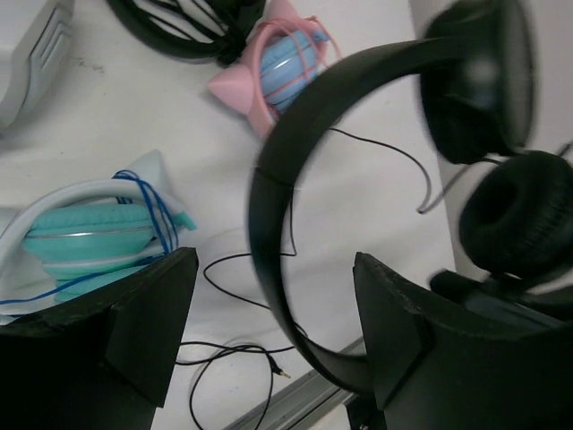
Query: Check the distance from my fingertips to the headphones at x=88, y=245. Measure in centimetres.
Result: About 16.1 centimetres
